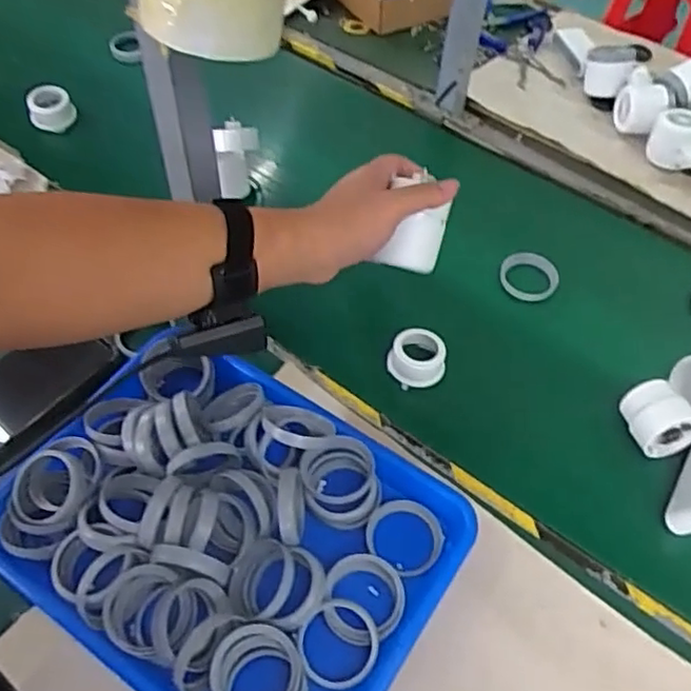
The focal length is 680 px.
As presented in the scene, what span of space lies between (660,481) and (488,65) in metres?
0.659

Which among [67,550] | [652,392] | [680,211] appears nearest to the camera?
[67,550]

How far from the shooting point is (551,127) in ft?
2.997

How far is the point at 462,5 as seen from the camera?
0.802 meters

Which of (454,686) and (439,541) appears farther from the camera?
(439,541)

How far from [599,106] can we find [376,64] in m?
0.325

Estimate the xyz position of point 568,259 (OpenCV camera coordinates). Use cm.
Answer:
(24.8, -9.6, 75.7)

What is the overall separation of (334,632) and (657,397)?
0.342 m

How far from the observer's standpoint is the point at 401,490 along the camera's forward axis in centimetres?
56.2

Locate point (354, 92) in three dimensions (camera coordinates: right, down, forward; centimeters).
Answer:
(1.3, -36.8, 98.6)

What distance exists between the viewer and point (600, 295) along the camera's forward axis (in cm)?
72.1

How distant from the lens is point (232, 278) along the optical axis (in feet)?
1.589

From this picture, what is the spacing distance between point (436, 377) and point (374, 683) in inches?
10.83

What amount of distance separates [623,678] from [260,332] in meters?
0.372

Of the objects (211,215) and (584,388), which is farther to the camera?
(584,388)

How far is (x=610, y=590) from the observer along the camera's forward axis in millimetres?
532

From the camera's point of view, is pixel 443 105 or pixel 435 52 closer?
pixel 443 105

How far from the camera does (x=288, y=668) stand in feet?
1.606

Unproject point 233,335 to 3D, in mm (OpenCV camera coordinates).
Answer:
(-86, -8, 521)

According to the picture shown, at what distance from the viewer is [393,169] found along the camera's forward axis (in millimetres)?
572

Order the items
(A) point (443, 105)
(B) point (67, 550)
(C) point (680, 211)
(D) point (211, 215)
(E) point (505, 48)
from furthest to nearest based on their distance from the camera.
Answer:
1. (E) point (505, 48)
2. (A) point (443, 105)
3. (C) point (680, 211)
4. (B) point (67, 550)
5. (D) point (211, 215)

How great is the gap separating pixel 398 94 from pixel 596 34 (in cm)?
36.0

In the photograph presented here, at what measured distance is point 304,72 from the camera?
101.3 centimetres
